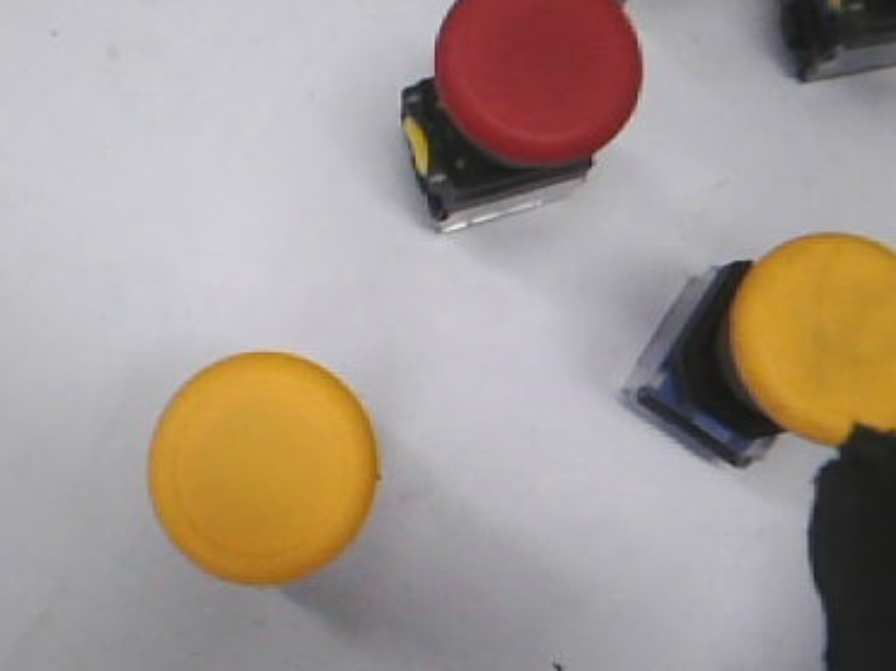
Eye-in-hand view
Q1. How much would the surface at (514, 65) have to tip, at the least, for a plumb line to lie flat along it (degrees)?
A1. 88

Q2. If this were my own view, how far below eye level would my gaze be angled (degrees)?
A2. 81

